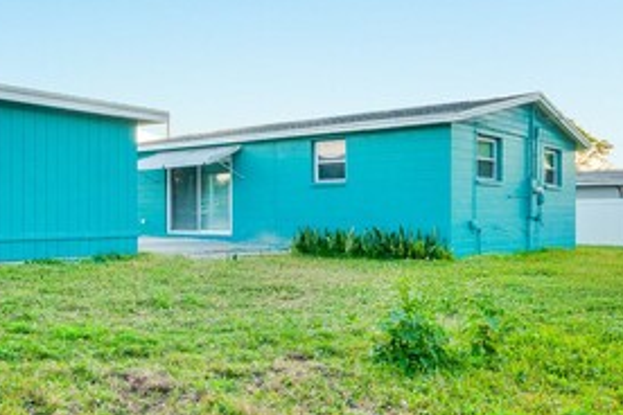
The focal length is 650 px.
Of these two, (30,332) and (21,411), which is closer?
(21,411)

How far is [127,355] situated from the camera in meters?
4.04

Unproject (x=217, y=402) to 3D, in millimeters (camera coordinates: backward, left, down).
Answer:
(-3077, 460, 949)

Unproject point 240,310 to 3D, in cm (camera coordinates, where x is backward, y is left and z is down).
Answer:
(-585, 66, 94)

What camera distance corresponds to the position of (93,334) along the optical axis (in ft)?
14.7

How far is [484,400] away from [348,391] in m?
0.66

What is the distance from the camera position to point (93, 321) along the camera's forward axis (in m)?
5.09

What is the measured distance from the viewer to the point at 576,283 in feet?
27.8

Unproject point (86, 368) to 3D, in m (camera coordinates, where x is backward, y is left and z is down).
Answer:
(-3.58, 1.30, 0.93)

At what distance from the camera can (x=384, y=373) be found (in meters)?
3.78

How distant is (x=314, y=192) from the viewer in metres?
14.4

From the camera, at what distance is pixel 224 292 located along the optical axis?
23.0 feet

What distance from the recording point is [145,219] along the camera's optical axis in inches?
689

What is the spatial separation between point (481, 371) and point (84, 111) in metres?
8.50

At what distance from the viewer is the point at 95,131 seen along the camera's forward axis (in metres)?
10.9

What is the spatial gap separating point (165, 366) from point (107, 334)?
3.21ft

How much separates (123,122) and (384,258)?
5276 millimetres

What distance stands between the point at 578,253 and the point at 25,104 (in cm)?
1095

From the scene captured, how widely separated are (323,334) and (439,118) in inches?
333
